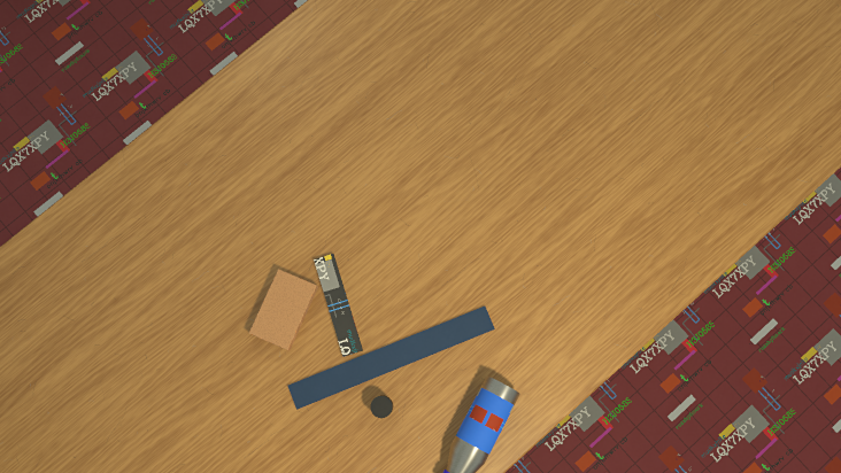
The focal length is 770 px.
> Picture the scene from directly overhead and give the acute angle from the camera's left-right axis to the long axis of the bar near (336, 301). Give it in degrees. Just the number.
73
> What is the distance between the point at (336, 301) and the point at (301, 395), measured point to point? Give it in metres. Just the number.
0.117
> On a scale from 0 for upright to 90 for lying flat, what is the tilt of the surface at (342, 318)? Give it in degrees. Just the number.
90
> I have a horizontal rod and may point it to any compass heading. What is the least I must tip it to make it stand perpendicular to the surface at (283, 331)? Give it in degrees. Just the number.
90
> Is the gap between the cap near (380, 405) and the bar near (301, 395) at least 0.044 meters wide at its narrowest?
no
